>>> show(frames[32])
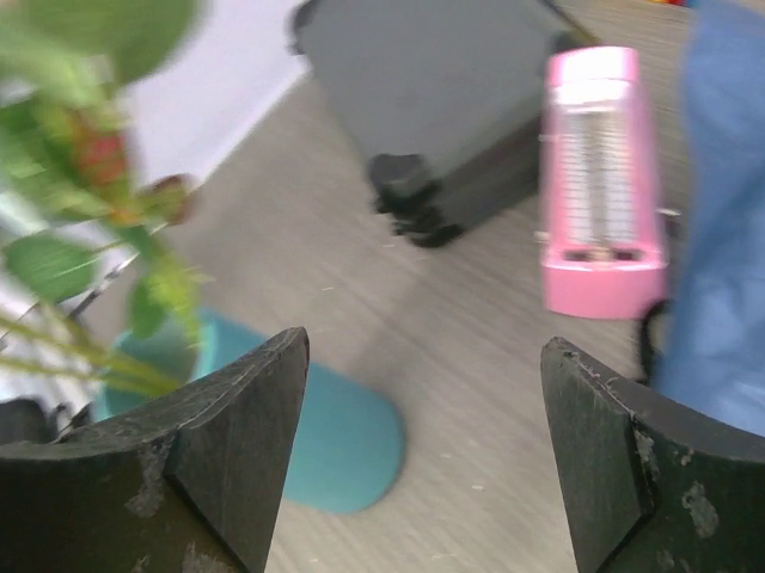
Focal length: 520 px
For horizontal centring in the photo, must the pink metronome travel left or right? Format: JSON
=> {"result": "left"}
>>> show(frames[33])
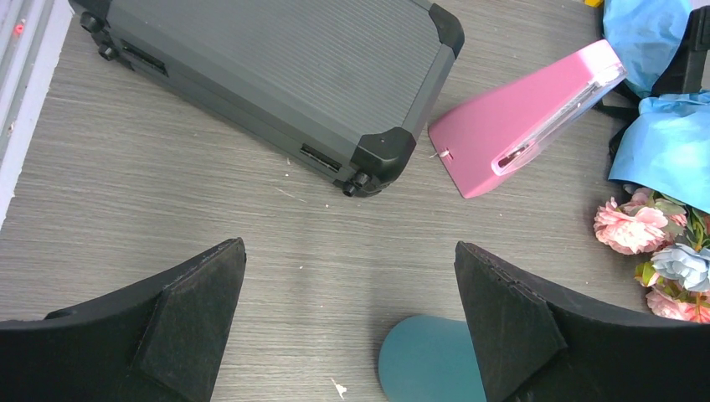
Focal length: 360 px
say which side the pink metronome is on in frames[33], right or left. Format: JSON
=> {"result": "right"}
